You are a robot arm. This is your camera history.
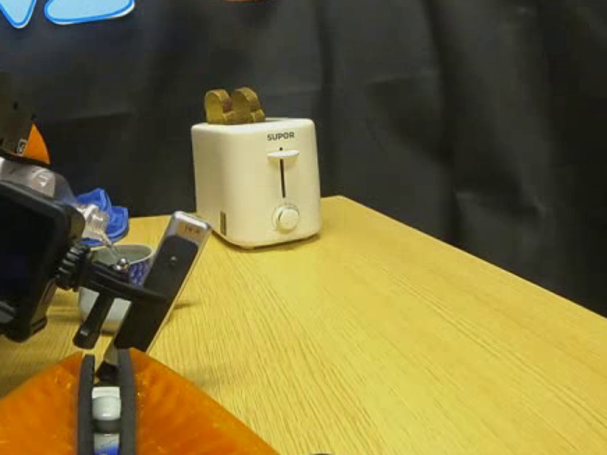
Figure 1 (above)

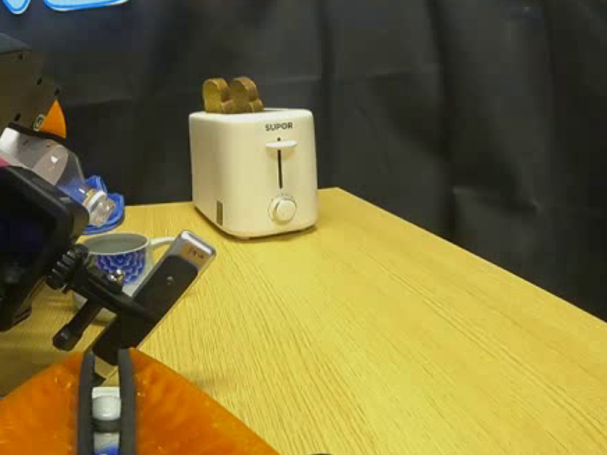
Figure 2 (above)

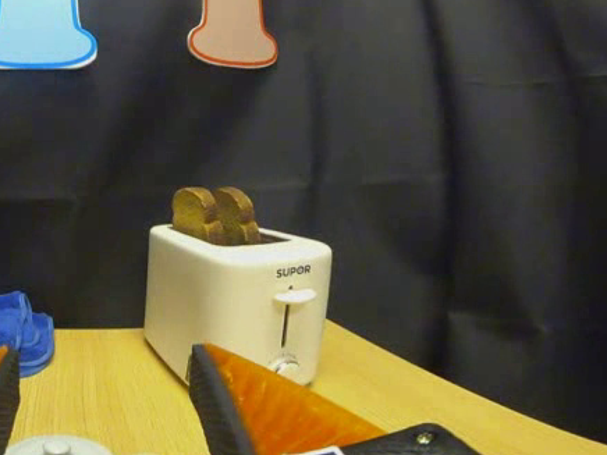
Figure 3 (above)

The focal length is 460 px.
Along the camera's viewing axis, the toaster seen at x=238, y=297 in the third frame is 0.353m out.
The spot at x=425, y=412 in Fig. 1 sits 0.242m from the camera.
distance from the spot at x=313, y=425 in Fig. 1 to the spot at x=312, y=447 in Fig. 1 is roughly 0.020m
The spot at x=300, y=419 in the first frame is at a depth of 0.243m.
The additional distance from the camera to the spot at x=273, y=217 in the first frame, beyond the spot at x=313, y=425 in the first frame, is 0.290m.
